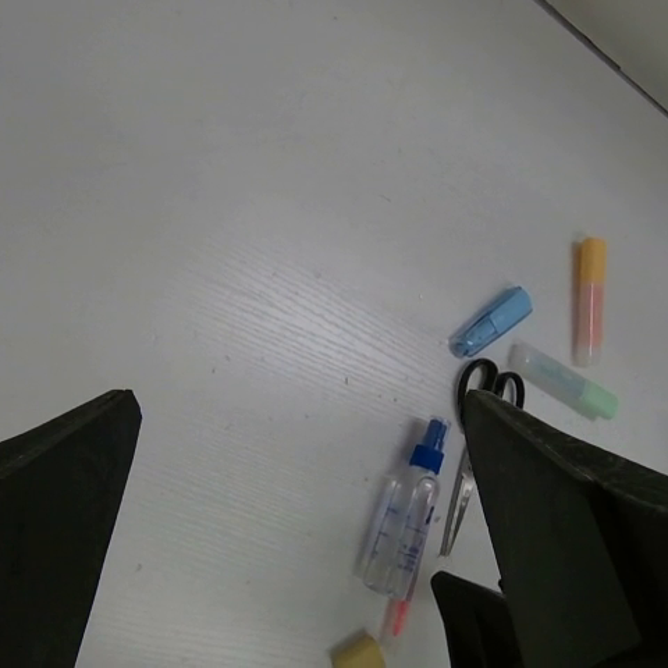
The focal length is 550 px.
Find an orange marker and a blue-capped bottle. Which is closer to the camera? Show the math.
Orange marker: at (593, 249), depth ≈ 49.4 cm
Blue-capped bottle: at (395, 542), depth ≈ 37.6 cm
Depths: 37.6 < 49.4
Closer to the camera: blue-capped bottle
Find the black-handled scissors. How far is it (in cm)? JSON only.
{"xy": [491, 375], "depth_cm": 44.6}
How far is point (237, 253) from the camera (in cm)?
37.1
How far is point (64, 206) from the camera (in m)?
0.33
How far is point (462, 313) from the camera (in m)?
0.45
